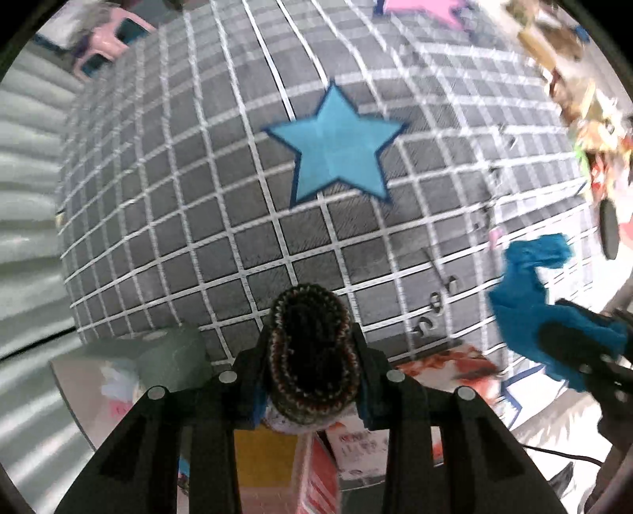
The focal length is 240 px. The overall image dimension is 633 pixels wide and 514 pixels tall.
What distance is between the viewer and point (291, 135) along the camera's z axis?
0.614 ft

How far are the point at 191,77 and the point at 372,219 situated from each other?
25.3 cm

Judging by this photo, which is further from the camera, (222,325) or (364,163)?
(222,325)

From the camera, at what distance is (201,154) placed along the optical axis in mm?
193

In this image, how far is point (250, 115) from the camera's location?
18.7 centimetres

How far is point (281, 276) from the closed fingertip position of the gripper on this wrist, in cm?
7.8

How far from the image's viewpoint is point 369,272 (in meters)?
0.194

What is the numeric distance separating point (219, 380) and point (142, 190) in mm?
228

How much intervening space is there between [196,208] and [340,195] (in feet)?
0.417

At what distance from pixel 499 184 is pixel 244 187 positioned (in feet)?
0.799

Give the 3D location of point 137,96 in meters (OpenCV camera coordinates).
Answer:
(-0.218, -0.218, 0.187)

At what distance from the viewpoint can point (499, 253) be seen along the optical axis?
18.3 centimetres

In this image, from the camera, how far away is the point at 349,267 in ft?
0.640

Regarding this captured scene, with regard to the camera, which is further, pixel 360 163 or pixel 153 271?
pixel 153 271

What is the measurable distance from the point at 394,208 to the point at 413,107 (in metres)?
0.106

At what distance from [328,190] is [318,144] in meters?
0.043

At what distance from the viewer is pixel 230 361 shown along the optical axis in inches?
8.33

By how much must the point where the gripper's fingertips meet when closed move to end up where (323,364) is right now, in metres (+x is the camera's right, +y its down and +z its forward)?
(0.005, -0.001, -0.048)

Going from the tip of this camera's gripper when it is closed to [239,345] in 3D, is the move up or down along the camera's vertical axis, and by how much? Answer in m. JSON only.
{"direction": "down", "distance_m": 0.035}

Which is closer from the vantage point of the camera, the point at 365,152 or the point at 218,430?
the point at 218,430

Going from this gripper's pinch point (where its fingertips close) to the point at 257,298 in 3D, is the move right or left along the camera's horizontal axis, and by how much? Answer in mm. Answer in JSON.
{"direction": "left", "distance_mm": 45}

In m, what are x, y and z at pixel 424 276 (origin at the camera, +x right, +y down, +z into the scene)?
(0.097, 0.006, 0.191)

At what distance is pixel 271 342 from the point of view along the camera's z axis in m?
0.087

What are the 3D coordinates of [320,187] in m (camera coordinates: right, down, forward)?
(0.008, -0.067, 0.190)

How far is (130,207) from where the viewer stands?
20.2 cm
